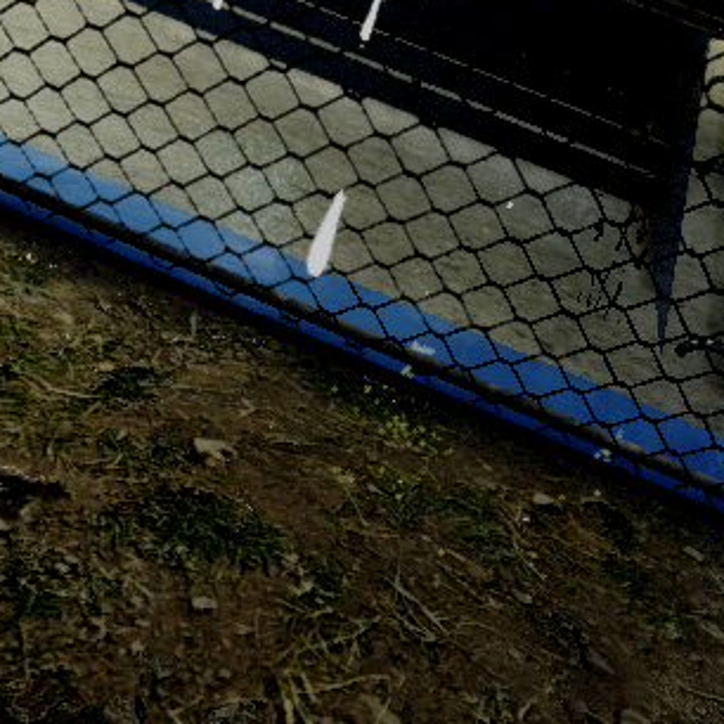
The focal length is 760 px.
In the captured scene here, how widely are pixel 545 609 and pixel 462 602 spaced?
0.54ft

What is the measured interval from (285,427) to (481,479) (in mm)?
441

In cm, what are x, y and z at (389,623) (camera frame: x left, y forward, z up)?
(-5, 116, -42)

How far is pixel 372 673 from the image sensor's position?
1062 mm

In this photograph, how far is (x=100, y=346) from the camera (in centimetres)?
169

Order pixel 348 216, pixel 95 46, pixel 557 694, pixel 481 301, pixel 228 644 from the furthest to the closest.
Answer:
pixel 95 46
pixel 348 216
pixel 481 301
pixel 557 694
pixel 228 644

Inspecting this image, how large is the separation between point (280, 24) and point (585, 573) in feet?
22.6

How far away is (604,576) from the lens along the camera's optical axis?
143 centimetres

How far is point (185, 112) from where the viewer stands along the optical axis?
385 centimetres

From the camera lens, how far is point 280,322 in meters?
1.96

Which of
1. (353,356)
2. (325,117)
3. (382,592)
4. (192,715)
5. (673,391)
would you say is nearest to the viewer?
(192,715)

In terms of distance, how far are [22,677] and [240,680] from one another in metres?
0.26

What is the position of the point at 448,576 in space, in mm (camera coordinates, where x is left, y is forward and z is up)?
(-157, 1304, -384)

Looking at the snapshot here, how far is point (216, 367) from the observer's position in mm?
1752

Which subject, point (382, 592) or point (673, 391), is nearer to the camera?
point (382, 592)

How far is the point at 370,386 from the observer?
1.89 metres

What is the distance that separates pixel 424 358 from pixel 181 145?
6.05ft

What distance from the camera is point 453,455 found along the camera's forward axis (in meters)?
1.70

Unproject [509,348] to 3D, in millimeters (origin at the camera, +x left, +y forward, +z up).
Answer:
(-460, 2288, 31)

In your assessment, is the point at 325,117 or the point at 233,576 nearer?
the point at 233,576

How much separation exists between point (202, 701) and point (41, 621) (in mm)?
238

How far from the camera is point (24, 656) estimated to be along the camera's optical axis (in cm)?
95

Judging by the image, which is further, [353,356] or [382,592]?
[353,356]
